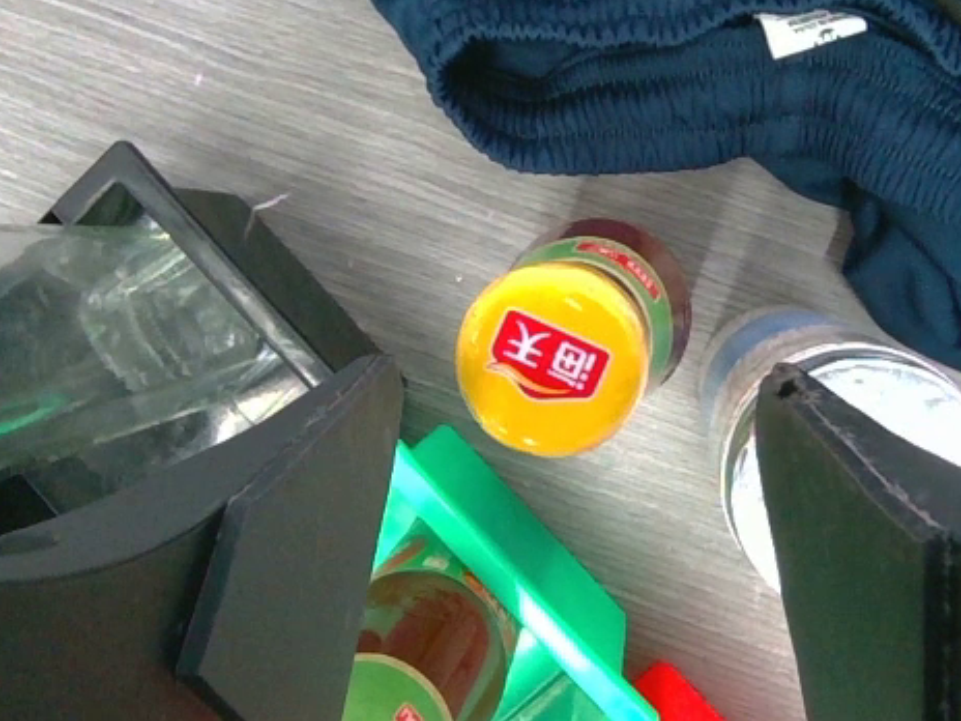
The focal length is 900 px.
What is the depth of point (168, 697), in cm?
7.1
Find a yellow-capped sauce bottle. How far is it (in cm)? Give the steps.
Position in the image: (576, 328)
Endpoints: (508, 271), (637, 400)
Apparent span = sqrt((637 - 508)^2 + (400 - 271)^2) = 182 px
True span: about 3.1 cm
Distance = focal length * true span / apparent span = 900 * 3.1 / 182 = 15.3 cm
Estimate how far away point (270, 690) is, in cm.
9.2
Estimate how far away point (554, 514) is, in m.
0.34
